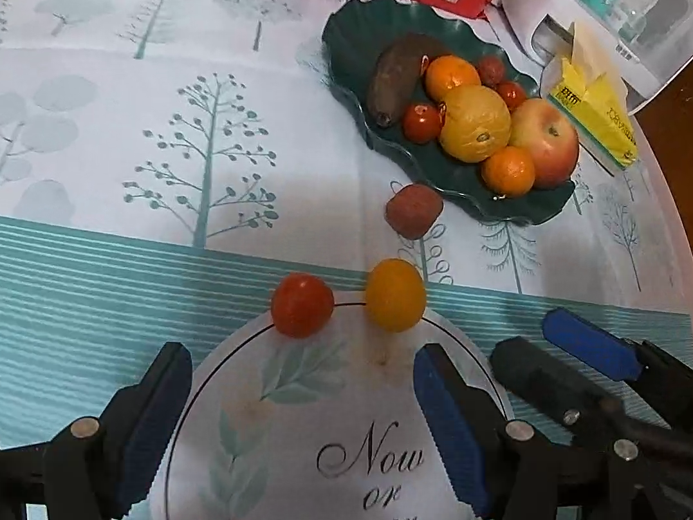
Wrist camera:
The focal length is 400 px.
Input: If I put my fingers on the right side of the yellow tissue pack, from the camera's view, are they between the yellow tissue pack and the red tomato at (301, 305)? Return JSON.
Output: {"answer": "no"}
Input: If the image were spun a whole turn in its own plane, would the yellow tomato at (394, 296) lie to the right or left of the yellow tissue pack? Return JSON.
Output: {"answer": "left"}
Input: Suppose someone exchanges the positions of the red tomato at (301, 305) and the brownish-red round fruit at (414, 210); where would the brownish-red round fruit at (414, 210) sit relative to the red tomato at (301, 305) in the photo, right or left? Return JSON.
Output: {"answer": "left"}
